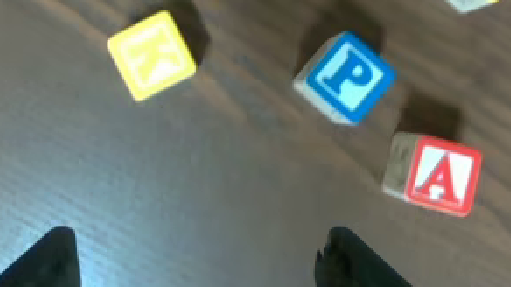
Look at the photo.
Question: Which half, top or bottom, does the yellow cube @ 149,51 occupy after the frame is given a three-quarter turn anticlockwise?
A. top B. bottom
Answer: A

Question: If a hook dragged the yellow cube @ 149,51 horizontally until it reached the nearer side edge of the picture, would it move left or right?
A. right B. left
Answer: B

